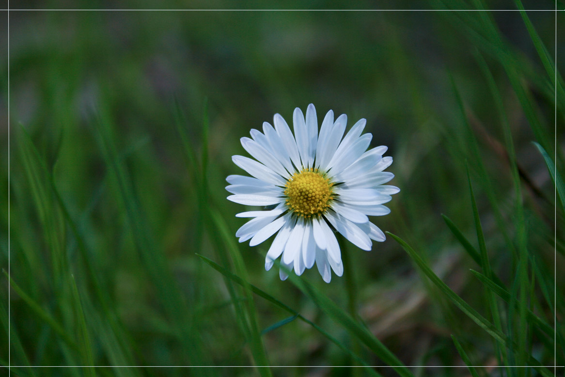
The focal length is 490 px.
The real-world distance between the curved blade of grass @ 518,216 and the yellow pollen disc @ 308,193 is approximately 2.9 centimeters.
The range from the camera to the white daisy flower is 6.7 centimeters.
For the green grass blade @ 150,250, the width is 0.3 centimeters.
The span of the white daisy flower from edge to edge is 2.4 centimeters.
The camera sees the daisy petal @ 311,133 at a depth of 6.7 centimeters.
